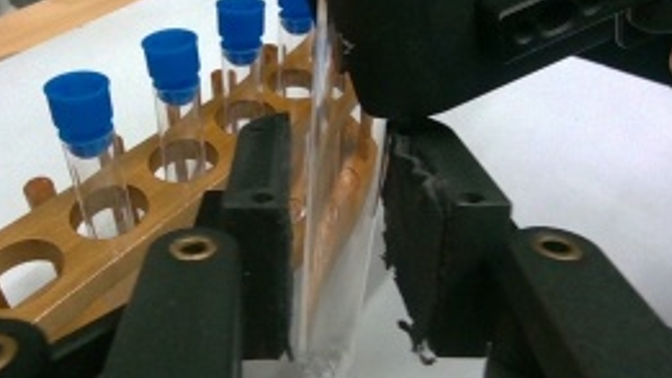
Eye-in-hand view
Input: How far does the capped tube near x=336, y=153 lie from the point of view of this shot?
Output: ~82 millimetres
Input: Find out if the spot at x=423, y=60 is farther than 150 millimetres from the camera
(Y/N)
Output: N
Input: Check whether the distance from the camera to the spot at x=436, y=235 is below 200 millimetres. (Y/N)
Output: Y
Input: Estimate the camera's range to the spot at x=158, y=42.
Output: ~158 millimetres
